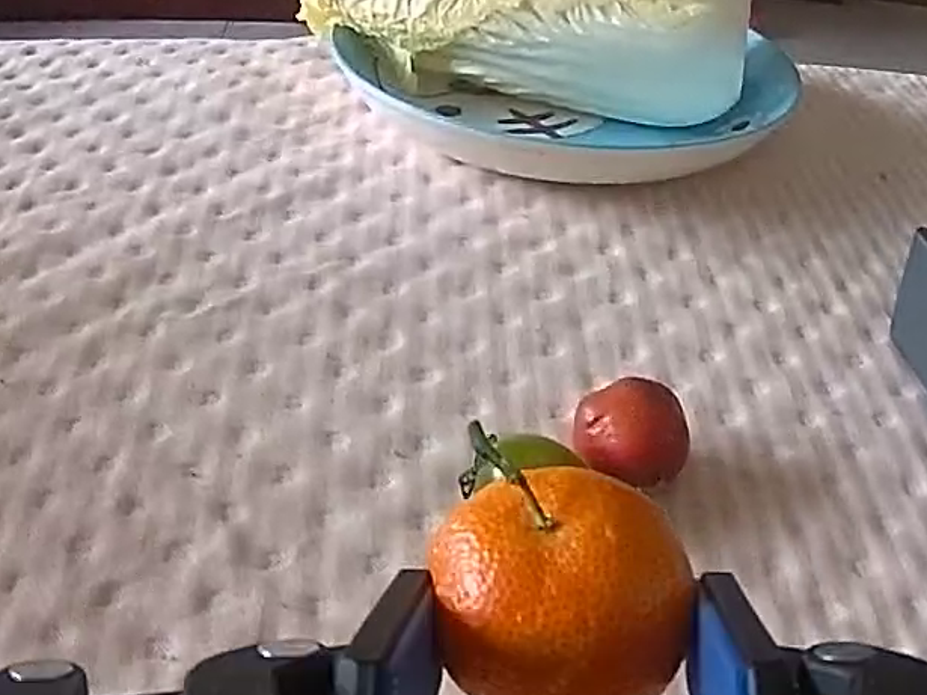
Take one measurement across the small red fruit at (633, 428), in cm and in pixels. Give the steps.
True span ≈ 3.0 cm
Opposite edges: (579, 404), (686, 453)
Span in pixels = sqrt((686 - 579)^2 + (453 - 404)^2) = 118 px
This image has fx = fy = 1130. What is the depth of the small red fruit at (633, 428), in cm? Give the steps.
Distance from the camera = focal length * true span / span in pixels = 1130 * 3.0 / 118 = 28.7 cm
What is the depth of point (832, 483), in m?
0.312
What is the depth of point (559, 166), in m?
0.415
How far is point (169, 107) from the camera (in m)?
0.454
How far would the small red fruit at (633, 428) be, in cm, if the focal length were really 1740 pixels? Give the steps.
Distance from the camera = focal length * true span / span in pixels = 1740 * 3.0 / 118 = 44.2 cm
